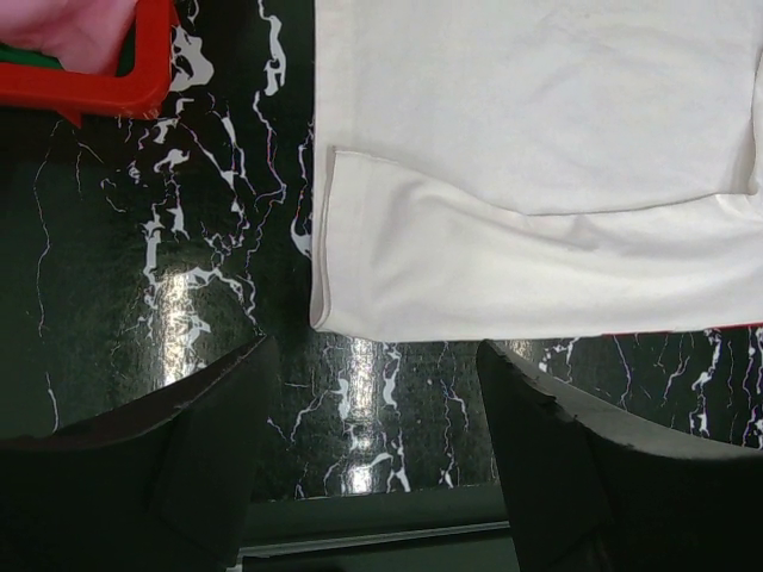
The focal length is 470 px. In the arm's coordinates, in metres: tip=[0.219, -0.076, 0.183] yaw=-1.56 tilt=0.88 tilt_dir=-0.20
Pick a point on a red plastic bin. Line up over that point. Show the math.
Red plastic bin: pixel (136, 94)
Spot straight below the gripper: (319, 316)
Gap right in the picture ≈ -0.095 m
Gap up in the picture ≈ 0.110 m
Picture right, in the arm's axes = (cos(yaw), sin(yaw)) = (cos(-1.56), sin(-1.56)) = (0.011, -1.000)
Picture up, in the arm's axes = (-sin(yaw), cos(yaw)) = (1.000, 0.011)
Move = gap right * picture right + gap up * picture up = -0.095 * (0.011, -1.000) + 0.110 * (1.000, 0.011) = (0.109, 0.096) m
Goal = tip + move = (0.219, -0.076) + (0.109, 0.096) = (0.328, 0.020) m
Length of the move = sqrt(0.109^2 + 0.096^2) = 0.145 m
Lined up to begin with (within 0.02 m)? 0.145 >= 0.02, so no
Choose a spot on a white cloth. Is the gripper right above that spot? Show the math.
White cloth: pixel (539, 169)
Spot straight below the gripper: (319, 316)
Gap right in the picture ≈ 0.166 m
Gap up in the picture ≈ 0.109 m
Picture right, in the arm's axes = (cos(yaw), sin(yaw)) = (cos(-1.56), sin(-1.56)) = (0.011, -1.000)
Picture up, in the arm's axes = (-sin(yaw), cos(yaw)) = (1.000, 0.011)
Move = gap right * picture right + gap up * picture up = 0.166 * (0.011, -1.000) + 0.109 * (1.000, 0.011) = (0.111, -0.165) m
Goal = tip + move = (0.219, -0.076) + (0.111, -0.165) = (0.330, -0.241) m
Length of the move = sqrt(0.111^2 + (-0.165)^2) = 0.199 m
Lined up (within 0.02 m)? 0.199 >= 0.02, so no
